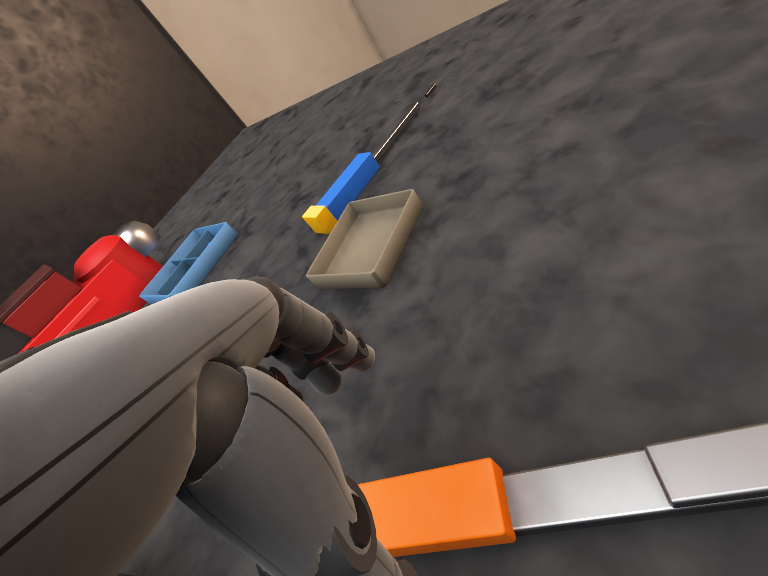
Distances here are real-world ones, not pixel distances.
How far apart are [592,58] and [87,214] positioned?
50.33 inches

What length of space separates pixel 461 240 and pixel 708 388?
21.7 centimetres

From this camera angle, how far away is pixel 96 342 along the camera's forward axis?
0.228 feet

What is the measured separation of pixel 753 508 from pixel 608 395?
2.81 inches

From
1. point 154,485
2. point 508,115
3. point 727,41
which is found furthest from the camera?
point 508,115

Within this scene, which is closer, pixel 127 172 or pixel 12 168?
pixel 12 168

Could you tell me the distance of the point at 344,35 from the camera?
238.5 cm

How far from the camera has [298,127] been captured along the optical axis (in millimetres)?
928

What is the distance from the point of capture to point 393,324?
0.348 metres

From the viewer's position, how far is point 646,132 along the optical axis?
1.095 ft

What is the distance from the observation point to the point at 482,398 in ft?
0.856

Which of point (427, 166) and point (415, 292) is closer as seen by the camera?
point (415, 292)

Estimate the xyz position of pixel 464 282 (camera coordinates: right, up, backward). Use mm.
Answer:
(69, 5, -335)

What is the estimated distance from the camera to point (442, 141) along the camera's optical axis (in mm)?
513

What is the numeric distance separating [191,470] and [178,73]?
5.254ft

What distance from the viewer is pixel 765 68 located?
0.310 metres

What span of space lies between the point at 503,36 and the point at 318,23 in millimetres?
2018

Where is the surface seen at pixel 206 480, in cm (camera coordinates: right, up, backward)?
(-3.4, -3.7, -7.6)

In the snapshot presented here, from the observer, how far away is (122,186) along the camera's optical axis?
1.189m

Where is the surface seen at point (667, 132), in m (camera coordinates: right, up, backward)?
(0.233, 0.128, -0.322)

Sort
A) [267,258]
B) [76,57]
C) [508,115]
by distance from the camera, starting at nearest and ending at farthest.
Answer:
1. [508,115]
2. [267,258]
3. [76,57]

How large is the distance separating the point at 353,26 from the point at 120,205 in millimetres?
1973

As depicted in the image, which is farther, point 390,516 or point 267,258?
point 267,258
